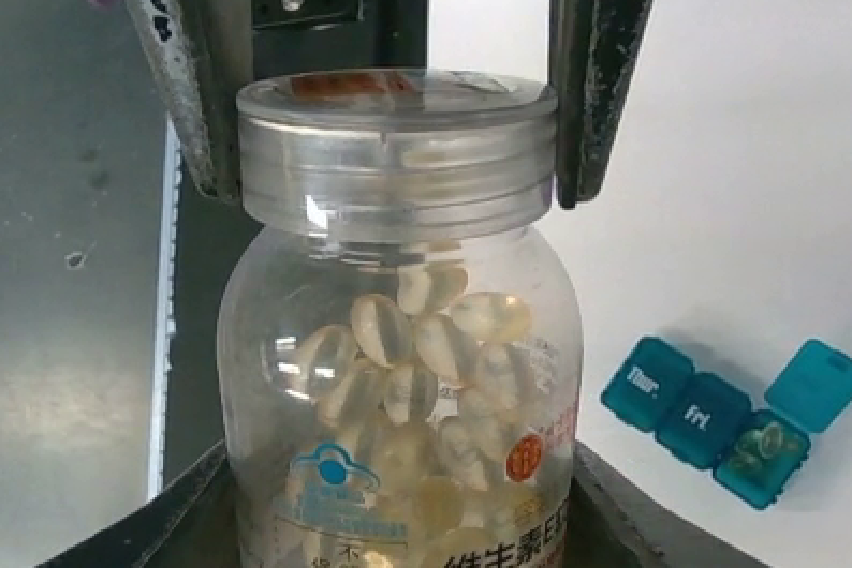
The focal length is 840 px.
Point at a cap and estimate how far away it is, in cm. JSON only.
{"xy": [372, 155], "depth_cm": 8.9}
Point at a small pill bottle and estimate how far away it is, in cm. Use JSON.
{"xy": [400, 320], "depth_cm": 9.6}
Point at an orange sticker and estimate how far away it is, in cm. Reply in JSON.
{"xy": [524, 455], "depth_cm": 10.6}
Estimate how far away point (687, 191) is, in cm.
40.6
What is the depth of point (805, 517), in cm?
37.5
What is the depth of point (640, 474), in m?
0.398
